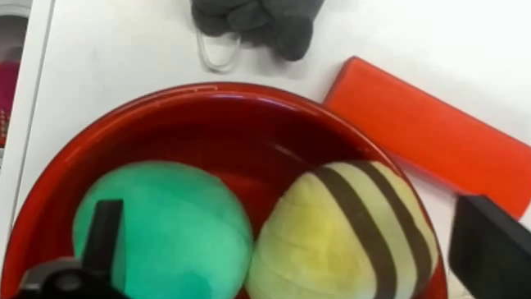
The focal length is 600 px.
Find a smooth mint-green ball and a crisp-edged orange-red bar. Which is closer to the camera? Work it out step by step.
Smooth mint-green ball: pixel (185, 232), depth ~ 20.7 cm
Crisp-edged orange-red bar: pixel (447, 143), depth ~ 24.7 cm
Depths: 20.7 < 24.7
Answer: smooth mint-green ball
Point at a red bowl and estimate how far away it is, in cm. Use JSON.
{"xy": [236, 129], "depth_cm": 24.1}
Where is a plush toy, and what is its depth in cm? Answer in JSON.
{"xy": [345, 256], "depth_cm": 18.1}
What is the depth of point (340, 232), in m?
0.183
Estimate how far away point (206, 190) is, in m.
0.217
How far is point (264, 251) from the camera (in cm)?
21.1
